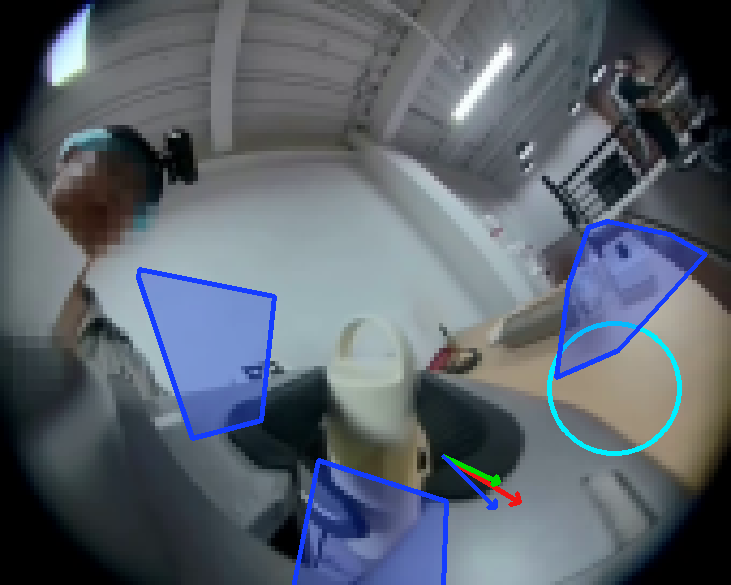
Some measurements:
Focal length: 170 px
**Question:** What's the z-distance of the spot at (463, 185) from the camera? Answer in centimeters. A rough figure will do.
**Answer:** Approximately 284 cm

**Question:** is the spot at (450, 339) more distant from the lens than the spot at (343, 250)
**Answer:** No

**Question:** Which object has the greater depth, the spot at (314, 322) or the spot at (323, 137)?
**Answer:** The spot at (323, 137)

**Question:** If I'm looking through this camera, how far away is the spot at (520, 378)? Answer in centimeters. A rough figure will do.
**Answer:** Approximately 33 cm

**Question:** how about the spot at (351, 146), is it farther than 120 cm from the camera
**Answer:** Yes

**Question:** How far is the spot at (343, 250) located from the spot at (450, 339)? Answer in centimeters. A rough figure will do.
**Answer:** Approximately 71 cm

